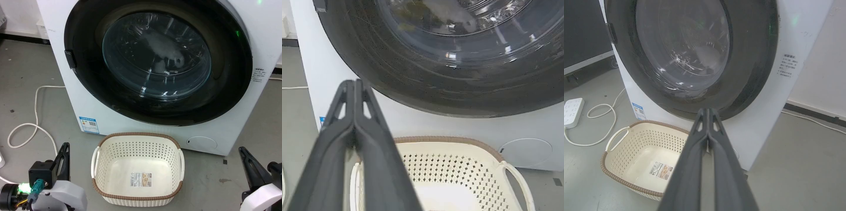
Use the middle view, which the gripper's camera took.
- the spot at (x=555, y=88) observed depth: 45.3 cm.
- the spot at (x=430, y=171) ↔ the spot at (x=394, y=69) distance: 29.2 cm.
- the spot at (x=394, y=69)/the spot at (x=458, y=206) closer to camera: The spot at (x=394, y=69).
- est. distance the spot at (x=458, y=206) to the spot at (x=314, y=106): 40.5 cm.
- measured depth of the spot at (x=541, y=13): 44.1 cm.
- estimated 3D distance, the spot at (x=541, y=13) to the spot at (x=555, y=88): 12.4 cm.
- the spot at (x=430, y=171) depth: 62.9 cm.
